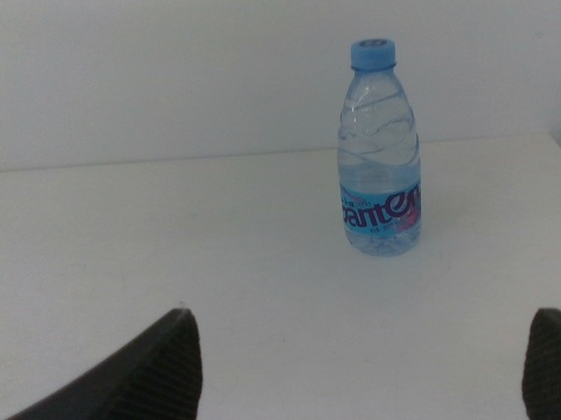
The span of the bottle at pixel (x=378, y=153) along its longest direction is 166 millimeters.
The width across the bottle at pixel (x=378, y=153) works out to 62 millimeters.
